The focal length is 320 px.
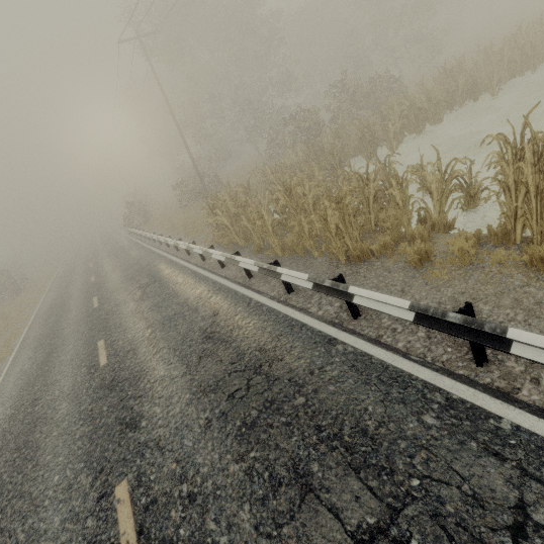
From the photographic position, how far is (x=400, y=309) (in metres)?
4.08

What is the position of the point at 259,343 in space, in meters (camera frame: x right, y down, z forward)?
(-0.23, 1.27, 5.86)

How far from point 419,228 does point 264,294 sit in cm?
359

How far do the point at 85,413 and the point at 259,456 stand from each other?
14.4ft

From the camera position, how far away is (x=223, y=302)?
8005 mm

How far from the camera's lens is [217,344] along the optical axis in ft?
21.1

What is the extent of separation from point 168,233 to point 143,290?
422 inches

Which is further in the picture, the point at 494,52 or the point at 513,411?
the point at 494,52

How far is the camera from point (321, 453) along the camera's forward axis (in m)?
3.59

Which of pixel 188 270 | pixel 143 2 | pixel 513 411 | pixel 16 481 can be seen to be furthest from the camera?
pixel 143 2

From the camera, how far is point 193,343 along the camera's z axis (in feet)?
22.6

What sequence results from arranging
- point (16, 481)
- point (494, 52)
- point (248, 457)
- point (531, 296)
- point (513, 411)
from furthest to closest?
point (494, 52) > point (16, 481) > point (531, 296) > point (248, 457) > point (513, 411)

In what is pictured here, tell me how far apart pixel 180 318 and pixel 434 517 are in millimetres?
6718

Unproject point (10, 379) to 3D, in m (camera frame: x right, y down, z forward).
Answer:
(-8.48, 3.47, 10.48)

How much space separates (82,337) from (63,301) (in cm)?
817

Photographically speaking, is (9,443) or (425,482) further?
(9,443)

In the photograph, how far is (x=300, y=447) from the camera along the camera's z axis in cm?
375

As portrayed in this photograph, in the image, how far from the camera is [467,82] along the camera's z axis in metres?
15.2

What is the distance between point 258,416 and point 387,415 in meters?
1.68

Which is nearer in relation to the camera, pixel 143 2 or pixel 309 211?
pixel 309 211

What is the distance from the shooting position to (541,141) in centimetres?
497

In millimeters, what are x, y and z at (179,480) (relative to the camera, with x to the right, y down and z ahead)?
(-1144, 2565, 4079)

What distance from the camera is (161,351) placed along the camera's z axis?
23.6 ft
